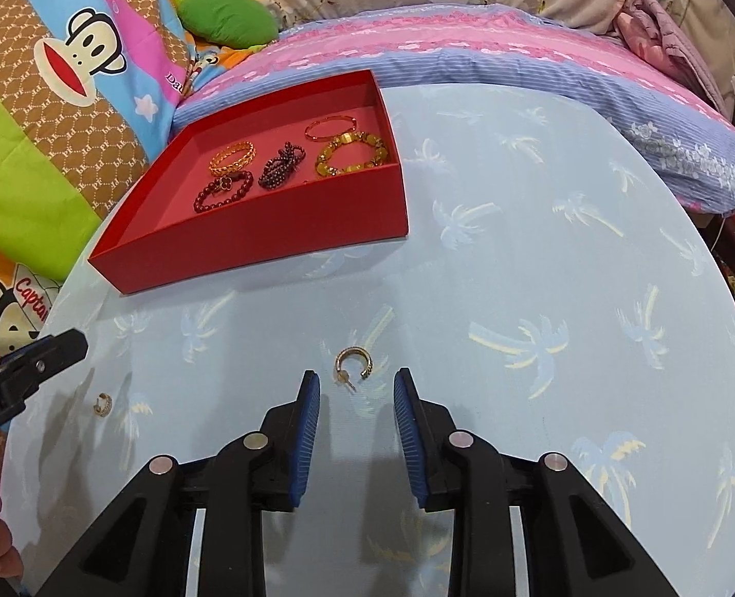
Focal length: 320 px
The depth at the point at (328, 213) is 6.6 inches.
The range offset of the point at (412, 509) beyond the point at (453, 491) is 1.7 inches.
By my estimate, the point at (322, 234) is 7.1 inches from the camera.
The distance between the camera and the point at (322, 390) comes out to 5.7 inches.
Between the point at (224, 267) and the point at (408, 285), the one more in the foreground is the point at (408, 285).
